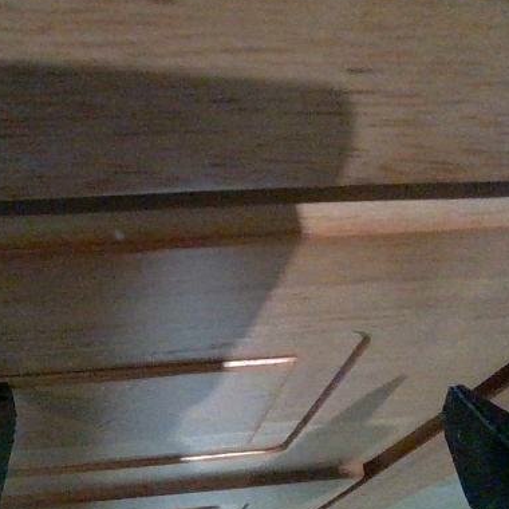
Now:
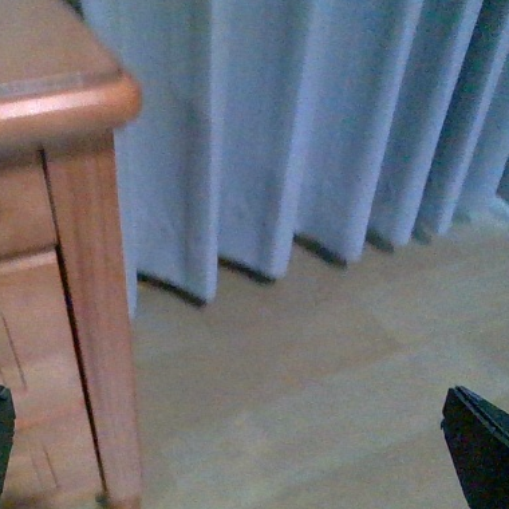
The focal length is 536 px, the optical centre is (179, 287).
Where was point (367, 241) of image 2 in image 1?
out of view
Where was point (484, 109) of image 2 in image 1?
out of view
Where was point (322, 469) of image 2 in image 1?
out of view
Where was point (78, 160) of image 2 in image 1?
out of view
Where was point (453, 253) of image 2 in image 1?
out of view
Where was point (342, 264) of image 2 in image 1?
out of view
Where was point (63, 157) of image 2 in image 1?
out of view
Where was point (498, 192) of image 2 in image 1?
out of view
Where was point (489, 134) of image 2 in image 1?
out of view
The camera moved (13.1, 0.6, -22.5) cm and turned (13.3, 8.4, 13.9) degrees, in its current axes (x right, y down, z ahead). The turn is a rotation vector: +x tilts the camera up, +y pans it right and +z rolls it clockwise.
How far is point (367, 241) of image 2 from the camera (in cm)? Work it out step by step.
Same point in image 1: out of view, so can't triangulate
Estimated depth ~ 98.7 cm
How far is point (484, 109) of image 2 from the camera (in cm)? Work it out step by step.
Same point in image 1: out of view, so can't triangulate
Estimated depth ~ 80.8 cm
